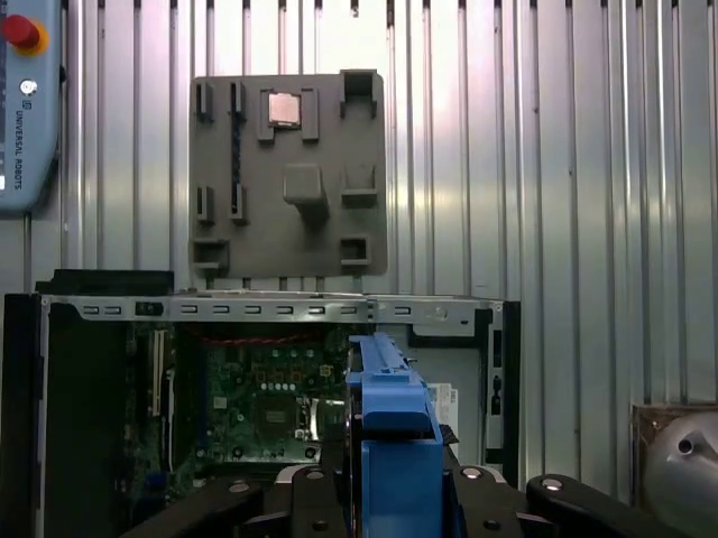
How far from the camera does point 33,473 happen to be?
1.008 feet

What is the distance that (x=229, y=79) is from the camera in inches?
18.86

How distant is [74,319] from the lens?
34.9cm

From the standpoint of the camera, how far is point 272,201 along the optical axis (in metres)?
0.476

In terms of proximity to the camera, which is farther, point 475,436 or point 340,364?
point 340,364

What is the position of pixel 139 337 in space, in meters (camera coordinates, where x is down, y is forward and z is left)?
(0.066, 0.460, 0.225)

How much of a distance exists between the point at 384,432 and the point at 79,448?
0.354m

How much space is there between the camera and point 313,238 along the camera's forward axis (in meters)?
0.476

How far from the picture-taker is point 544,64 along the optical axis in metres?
0.494

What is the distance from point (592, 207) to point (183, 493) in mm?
536

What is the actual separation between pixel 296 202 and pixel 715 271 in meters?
0.474

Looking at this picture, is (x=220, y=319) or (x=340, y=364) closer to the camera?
(x=220, y=319)

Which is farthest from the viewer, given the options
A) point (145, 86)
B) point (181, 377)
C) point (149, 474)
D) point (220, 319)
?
point (145, 86)

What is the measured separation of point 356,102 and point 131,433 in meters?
0.421

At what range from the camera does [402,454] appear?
119mm

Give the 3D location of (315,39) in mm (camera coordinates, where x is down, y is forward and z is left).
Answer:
(-260, 491, 45)

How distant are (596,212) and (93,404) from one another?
54.1 centimetres

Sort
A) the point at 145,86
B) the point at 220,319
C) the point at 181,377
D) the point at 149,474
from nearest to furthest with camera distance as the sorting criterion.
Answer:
the point at 220,319
the point at 181,377
the point at 149,474
the point at 145,86

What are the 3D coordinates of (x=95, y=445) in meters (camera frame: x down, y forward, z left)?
(0.155, 0.398, 0.235)

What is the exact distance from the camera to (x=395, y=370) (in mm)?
151

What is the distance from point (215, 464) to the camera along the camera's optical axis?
0.459m

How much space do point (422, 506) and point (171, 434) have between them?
33.7cm
